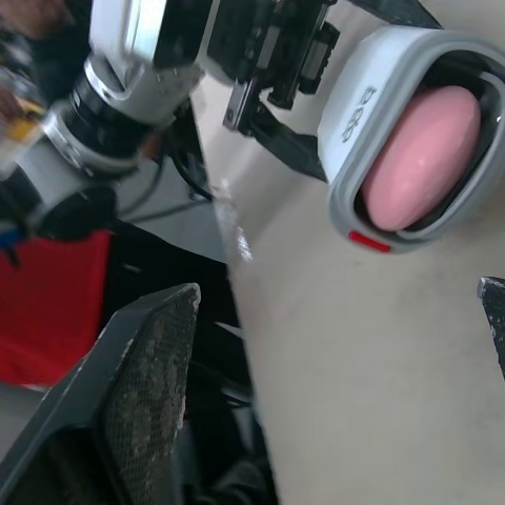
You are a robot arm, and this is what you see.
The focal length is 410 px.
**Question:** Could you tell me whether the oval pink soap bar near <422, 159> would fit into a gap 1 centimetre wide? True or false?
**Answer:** False

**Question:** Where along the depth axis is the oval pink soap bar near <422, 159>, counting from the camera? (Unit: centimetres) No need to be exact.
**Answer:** About 12 centimetres

